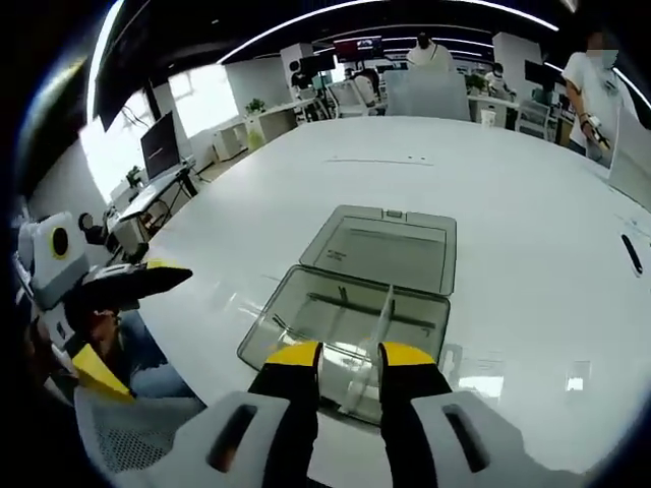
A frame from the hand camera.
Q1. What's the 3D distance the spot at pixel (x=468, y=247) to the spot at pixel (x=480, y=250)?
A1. Approximately 1.9 cm.

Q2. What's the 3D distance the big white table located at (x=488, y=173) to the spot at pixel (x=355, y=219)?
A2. Approximately 36.0 cm.

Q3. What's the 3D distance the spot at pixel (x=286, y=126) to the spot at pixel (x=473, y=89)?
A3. Approximately 342.0 cm.

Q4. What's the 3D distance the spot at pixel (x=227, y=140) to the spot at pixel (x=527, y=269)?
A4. Approximately 477.1 cm.

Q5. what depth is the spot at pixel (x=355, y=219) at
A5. Looks like 29.2 cm.

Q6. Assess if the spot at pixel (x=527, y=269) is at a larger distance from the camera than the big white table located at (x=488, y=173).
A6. No.

